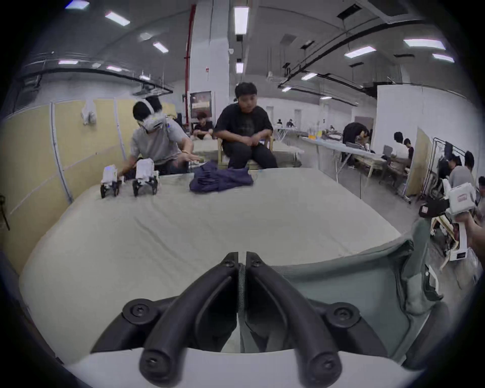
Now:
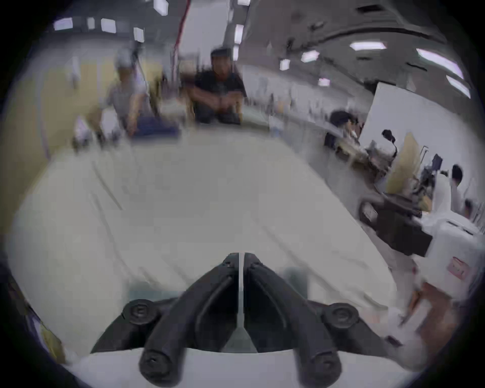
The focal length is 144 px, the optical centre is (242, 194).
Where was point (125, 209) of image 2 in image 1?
[178, 247]
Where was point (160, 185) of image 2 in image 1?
[209, 212]
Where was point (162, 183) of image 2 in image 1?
[212, 210]
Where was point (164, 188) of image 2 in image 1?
[217, 216]
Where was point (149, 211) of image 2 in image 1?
[213, 248]
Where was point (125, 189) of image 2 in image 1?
[166, 219]
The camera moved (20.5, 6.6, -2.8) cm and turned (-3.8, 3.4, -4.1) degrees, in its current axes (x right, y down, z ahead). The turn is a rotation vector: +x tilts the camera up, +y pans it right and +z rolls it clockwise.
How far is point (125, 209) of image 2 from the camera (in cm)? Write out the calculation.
Same point in image 1: (178, 247)
Lens distortion: too large to triangulate
Depth by eye ≈ 42.0 cm
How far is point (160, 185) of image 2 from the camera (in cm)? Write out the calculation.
Same point in image 1: (209, 212)
Lens distortion: too large to triangulate
Depth by eye ≈ 57.6 cm
